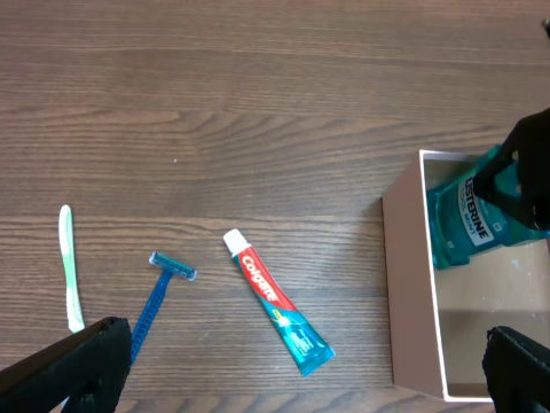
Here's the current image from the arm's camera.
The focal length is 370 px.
What's the depth to the surface at (146, 226)?
0.368 m
Measure how far the surface at (269, 316) and the surface at (368, 63) are from each other.
0.320 m
does the camera sit more than 0.19 m from the surface at (356, 290)
Yep
